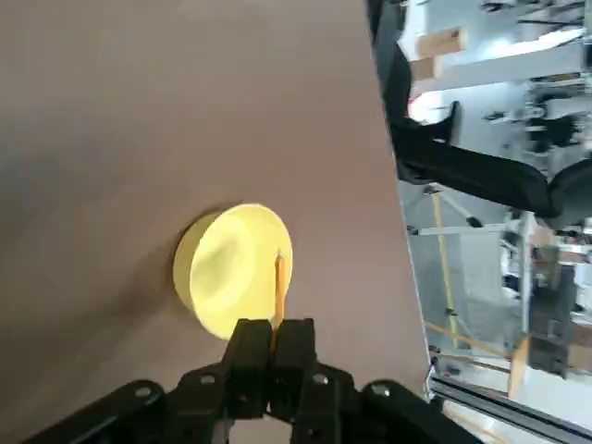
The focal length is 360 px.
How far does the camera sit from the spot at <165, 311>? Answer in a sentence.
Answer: I'd say 305 millimeters.
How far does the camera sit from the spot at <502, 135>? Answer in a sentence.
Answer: I'd say 3889 millimeters.
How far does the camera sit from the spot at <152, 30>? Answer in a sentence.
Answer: I'd say 274 millimeters.
